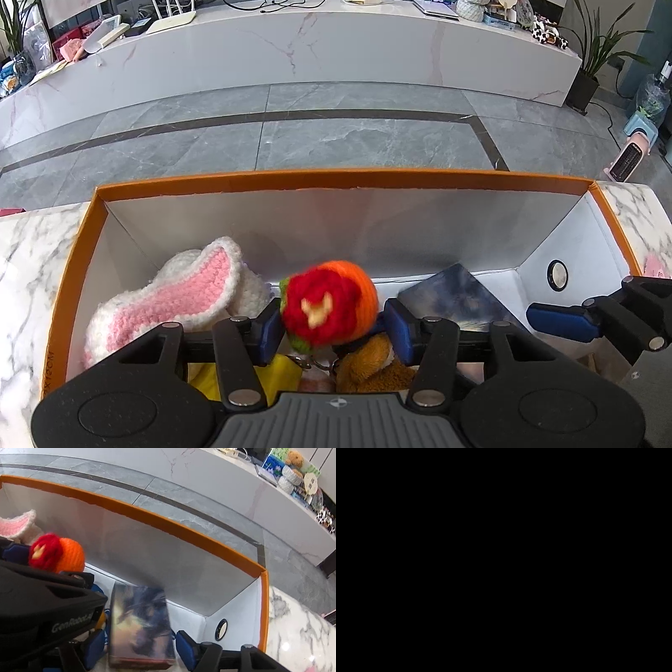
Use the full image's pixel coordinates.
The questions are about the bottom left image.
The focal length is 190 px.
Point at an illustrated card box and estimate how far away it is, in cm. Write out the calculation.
Pixel: (141, 621)
Edges: (109, 625), (170, 626)
Apparent size = sqrt((170 - 109)^2 + (626 - 625)^2) = 61 px
True size: about 5.8 cm
Distance from the camera = focal length * true size / apparent size = 190 * 5.8 / 61 = 18.1 cm
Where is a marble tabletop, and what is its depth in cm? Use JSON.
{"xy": [295, 641], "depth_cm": 23.8}
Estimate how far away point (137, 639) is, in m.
0.163
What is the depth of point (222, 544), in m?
0.132
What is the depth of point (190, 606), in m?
0.221
